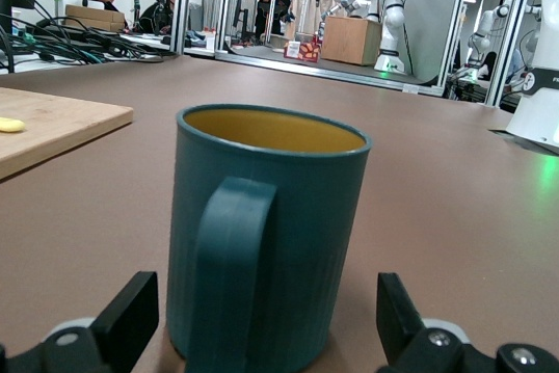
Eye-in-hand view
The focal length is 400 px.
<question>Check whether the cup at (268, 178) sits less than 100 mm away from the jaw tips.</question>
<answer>Yes</answer>
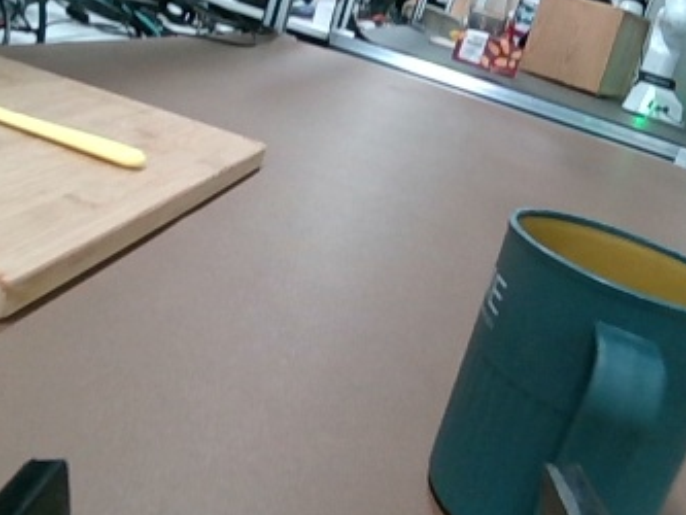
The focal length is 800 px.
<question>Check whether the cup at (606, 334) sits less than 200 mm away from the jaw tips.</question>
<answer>Yes</answer>
